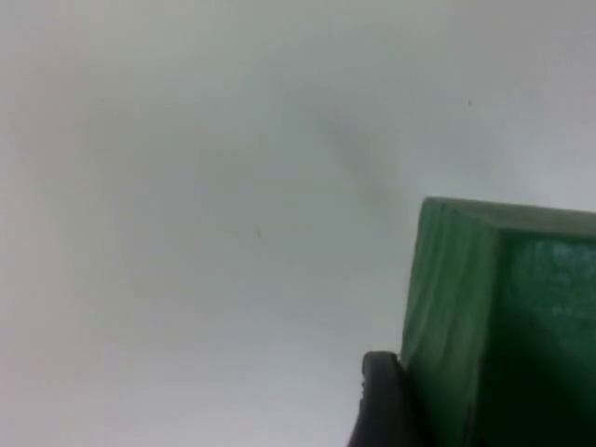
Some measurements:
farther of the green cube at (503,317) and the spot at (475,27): The spot at (475,27).
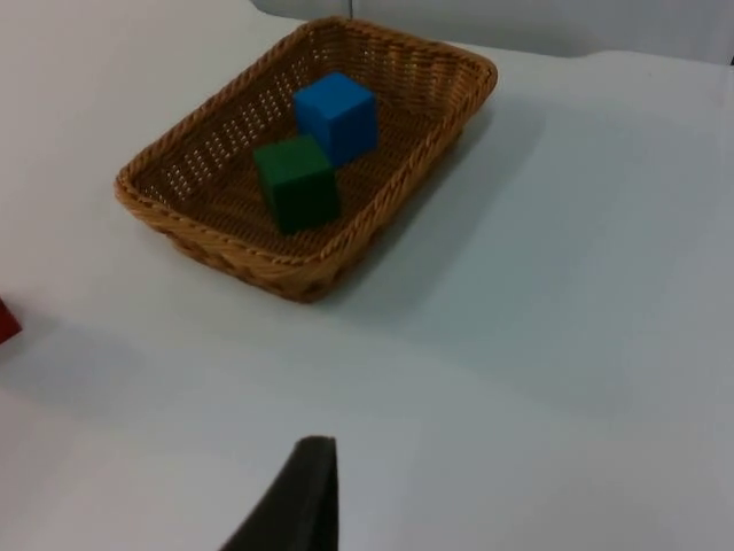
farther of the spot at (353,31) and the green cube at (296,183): The spot at (353,31).
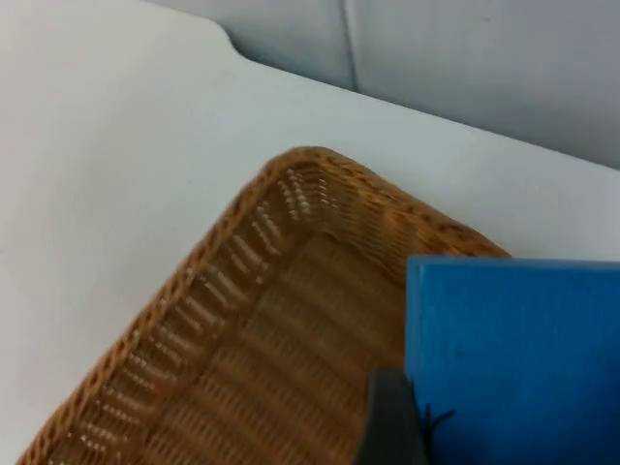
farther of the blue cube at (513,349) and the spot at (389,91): The spot at (389,91).
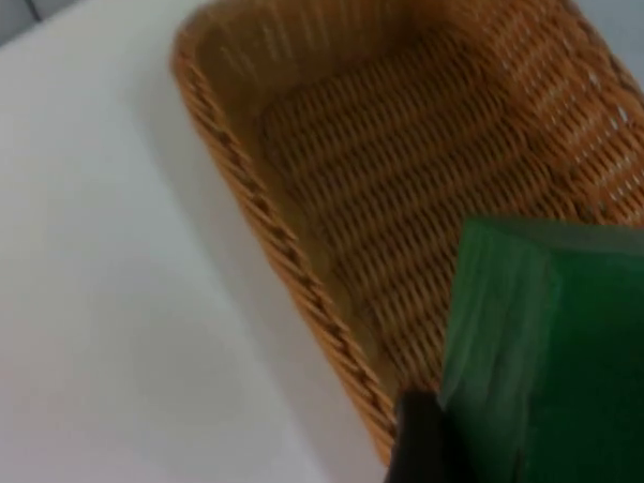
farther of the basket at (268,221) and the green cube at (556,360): The basket.
